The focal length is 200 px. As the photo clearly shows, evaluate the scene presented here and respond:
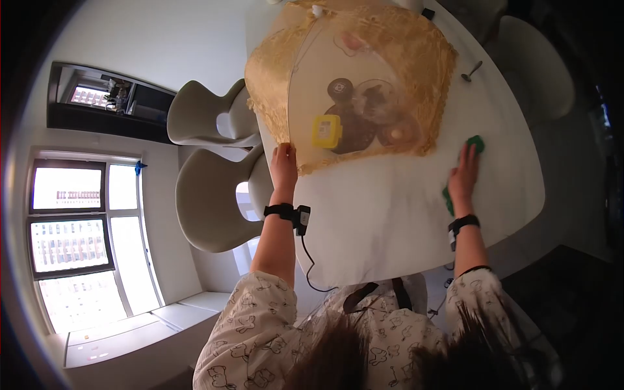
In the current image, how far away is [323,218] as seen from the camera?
62.2cm

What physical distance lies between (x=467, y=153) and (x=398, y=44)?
306 mm

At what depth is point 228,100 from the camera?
1.136 metres

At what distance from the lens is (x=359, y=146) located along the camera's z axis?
514mm

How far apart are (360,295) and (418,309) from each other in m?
0.183

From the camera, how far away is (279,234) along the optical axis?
386 millimetres

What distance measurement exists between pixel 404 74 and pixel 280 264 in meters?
0.447

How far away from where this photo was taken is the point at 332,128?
473 millimetres

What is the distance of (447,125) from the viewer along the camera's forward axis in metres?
0.423

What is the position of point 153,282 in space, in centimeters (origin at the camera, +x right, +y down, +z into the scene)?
(-165.0, 82.6, 139.5)

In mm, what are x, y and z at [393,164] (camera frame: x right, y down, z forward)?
(203, -96, 488)

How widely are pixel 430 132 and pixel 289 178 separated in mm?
372

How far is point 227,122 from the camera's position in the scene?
112.8 centimetres

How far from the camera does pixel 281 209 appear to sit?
41.0 centimetres

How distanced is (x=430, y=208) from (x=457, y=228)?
11.1 cm

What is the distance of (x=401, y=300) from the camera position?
40.6cm

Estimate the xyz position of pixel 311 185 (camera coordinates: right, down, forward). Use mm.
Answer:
(-13, -54, 680)
